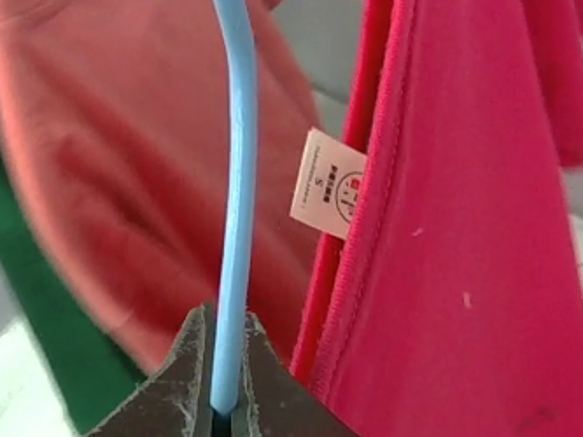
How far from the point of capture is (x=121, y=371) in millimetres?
432

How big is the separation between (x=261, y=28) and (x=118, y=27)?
0.696ft

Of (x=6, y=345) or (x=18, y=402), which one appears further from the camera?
(x=6, y=345)

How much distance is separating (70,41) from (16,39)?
1.43 inches

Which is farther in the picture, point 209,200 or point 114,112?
point 209,200

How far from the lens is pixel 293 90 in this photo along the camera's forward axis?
595 mm

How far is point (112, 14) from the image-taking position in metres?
0.369

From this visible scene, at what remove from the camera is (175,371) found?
104mm

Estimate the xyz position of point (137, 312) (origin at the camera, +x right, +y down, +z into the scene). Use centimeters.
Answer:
(-7.2, 4.4, 31.3)

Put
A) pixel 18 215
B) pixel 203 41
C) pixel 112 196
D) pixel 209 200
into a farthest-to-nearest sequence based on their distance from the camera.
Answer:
pixel 203 41, pixel 209 200, pixel 18 215, pixel 112 196

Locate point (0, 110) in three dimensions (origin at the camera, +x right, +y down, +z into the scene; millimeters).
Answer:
(-125, -46, 285)

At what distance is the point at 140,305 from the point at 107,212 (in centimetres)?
4.7

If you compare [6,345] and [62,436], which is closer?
[62,436]

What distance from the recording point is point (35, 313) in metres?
0.410

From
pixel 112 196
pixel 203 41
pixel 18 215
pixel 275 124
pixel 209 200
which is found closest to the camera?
pixel 112 196

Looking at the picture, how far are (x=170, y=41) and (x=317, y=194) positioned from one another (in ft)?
0.895

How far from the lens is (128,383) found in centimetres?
43.9

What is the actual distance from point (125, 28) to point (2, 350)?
1.852 ft

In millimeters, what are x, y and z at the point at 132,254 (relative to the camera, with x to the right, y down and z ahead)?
(-76, 17, 323)

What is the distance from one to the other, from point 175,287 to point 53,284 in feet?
0.310

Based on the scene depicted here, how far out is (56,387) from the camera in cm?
45.1

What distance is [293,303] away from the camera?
0.510m

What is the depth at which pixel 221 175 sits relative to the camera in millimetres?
452
